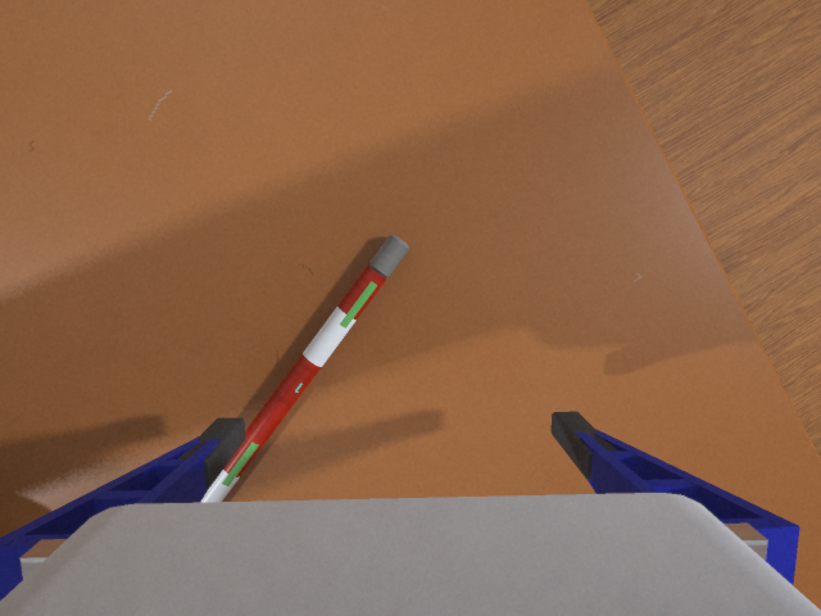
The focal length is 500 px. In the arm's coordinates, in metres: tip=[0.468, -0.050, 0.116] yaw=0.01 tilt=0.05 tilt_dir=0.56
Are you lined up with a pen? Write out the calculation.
Pen: pixel (309, 365)
Where the gripper would land: (395, 399)
Gap right in the image ≈ -0.031 m
Gap up in the image ≈ 0.016 m
Image right, in the arm's axes = (cos(yaw), sin(yaw)) = (cos(0.01), sin(0.01)) = (1.000, 0.010)
Image up, in the arm's axes = (-sin(yaw), cos(yaw)) = (-0.010, 1.000)
Move = gap right × image right + gap up × image up = -0.031 × (1.000, 0.010) + 0.016 × (-0.010, 1.000) = (-0.031, 0.016) m
Target = tip + move = (0.468, -0.050) + (-0.031, 0.016) = (0.437, -0.034) m
Distance to move = √((-0.031)² + 0.016²) = 0.035 m
Lined up (within 0.02 m)? 0.035 ≥ 0.02, so no
